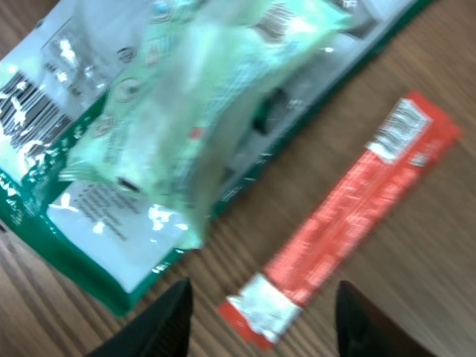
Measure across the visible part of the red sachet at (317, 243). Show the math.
Actual span ≈ 15.7 cm
Opposite edges: (238, 335), (438, 107)
Span in pixels = sqrt((438 - 238)^2 + (335 - 107)^2) = 303 px
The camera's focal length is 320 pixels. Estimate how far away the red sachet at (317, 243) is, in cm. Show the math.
Depth = focal length * actual span / span in pixels = 320 * 15.7 / 303 = 16.6 cm
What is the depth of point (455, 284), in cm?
16.7
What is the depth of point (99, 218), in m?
0.164
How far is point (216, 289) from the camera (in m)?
0.173
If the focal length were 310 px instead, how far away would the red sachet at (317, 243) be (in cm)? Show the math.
Depth = focal length * actual span / span in pixels = 310 * 15.7 / 303 = 16.1 cm
